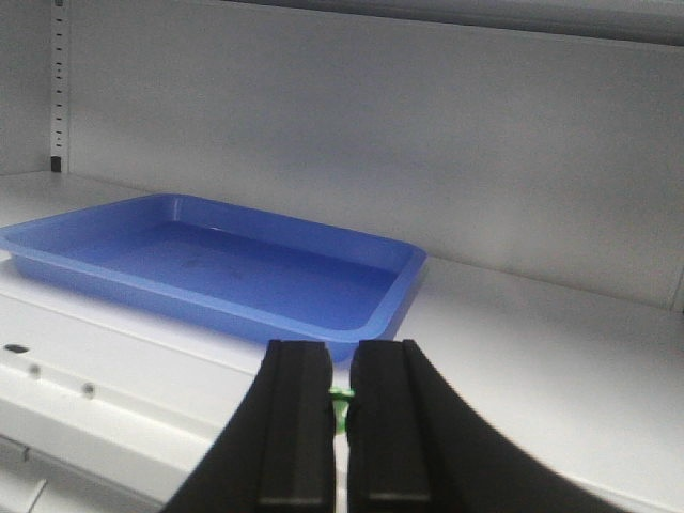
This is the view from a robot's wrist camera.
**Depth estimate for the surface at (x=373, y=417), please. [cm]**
I'd estimate 8.6 centimeters.

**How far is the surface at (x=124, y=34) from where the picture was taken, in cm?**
The surface at (x=124, y=34) sits about 73.4 centimeters away.

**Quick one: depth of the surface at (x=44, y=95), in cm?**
Looks like 77.8 centimeters.

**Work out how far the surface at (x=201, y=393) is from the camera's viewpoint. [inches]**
Close to 12.1 inches.

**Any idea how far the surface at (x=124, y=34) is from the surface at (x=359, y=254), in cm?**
My estimate is 46.7 centimeters.

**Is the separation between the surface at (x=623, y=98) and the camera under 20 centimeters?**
no

